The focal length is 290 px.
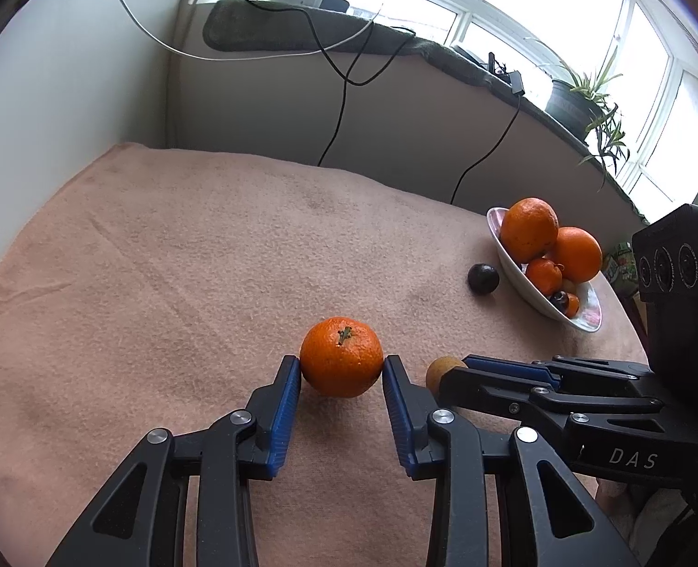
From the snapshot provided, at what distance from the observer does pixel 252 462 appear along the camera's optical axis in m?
0.062

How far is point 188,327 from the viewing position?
0.425 feet

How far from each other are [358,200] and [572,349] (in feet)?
0.864

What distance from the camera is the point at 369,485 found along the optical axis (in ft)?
0.336

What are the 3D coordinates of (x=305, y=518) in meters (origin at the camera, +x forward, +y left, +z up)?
(0.086, 0.017, -0.095)

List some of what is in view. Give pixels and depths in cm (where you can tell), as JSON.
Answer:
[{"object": "pink cloth", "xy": [185, 260], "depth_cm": 15.7}, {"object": "white floral bowl", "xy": [584, 323]}, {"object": "tan fruit", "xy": [443, 370], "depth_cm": 13.6}, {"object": "potted plant", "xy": [575, 103]}, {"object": "mandarin", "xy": [342, 356], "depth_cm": 10.9}]

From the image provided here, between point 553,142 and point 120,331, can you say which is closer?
point 120,331

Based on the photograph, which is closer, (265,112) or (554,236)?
(554,236)

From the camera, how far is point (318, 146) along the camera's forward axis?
15.48 inches

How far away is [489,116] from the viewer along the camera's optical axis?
36.8 centimetres

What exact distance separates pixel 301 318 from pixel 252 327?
0.028 metres

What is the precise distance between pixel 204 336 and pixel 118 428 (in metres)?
0.066

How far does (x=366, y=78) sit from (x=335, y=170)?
0.175 metres

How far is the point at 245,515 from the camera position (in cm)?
4.4

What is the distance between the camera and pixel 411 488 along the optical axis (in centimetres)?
10.5

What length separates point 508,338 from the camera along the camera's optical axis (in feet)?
0.654

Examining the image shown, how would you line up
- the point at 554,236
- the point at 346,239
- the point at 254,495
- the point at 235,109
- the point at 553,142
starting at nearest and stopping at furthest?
the point at 254,495 → the point at 346,239 → the point at 554,236 → the point at 235,109 → the point at 553,142

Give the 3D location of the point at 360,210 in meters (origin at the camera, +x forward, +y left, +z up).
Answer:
(0.246, -0.010, 0.065)
